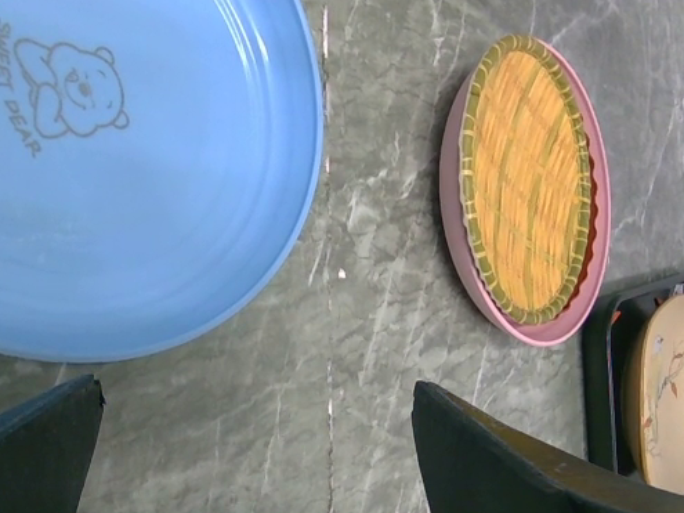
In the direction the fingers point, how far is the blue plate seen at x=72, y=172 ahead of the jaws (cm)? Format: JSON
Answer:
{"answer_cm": 8.4}
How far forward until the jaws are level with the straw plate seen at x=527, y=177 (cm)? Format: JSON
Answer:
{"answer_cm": 22.9}
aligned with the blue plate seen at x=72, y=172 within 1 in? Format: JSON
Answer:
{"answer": false}
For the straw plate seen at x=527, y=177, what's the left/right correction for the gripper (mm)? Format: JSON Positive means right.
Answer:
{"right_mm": 171}
